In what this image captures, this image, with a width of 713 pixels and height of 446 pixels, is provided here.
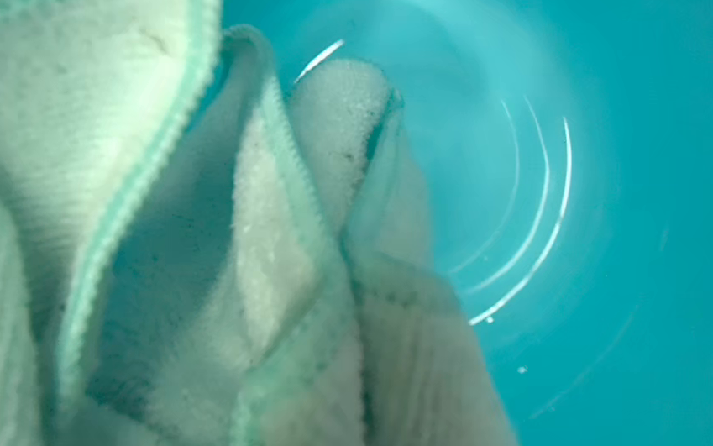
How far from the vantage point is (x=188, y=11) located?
0.07m

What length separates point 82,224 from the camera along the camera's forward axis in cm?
8.0

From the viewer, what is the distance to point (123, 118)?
75mm

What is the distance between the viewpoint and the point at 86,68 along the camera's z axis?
0.07 m

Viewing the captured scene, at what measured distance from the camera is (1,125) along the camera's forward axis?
0.230 ft

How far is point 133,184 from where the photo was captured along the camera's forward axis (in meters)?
0.08

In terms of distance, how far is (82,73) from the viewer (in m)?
0.07

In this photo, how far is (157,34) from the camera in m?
0.07

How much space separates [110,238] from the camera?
7.8cm
